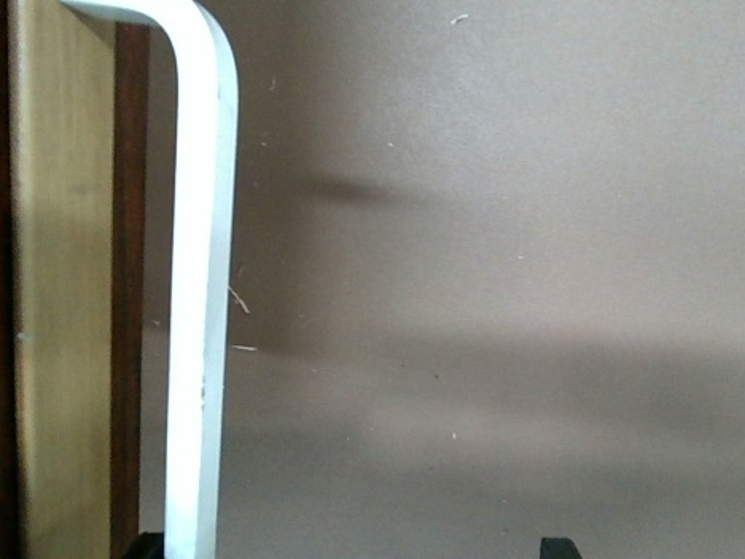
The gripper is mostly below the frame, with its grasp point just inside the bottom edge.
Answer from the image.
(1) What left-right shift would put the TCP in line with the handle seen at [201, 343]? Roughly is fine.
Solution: The off-center distance of the handle seen at [201, 343] from the gripper centerline is 29 millimeters left.
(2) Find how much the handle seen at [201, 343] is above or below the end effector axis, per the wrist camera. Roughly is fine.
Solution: In the tool frame, the up-or-down offset from the tool line to the handle seen at [201, 343] is 61 millimeters up.
